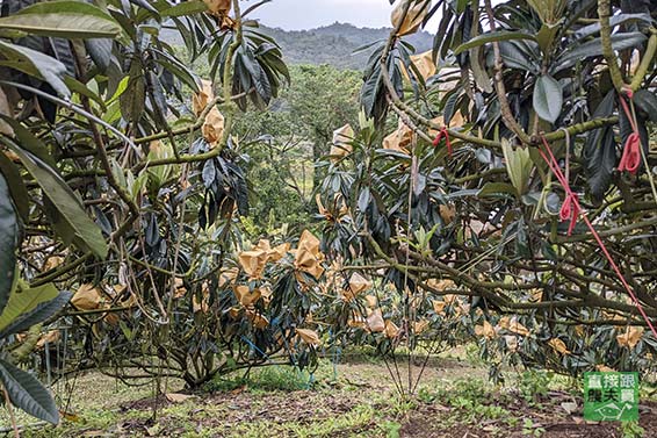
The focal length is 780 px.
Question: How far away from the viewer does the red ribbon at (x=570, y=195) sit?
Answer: It's roughly 185 centimeters from the lens.

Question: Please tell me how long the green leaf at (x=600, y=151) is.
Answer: I'd guess 31 centimeters.

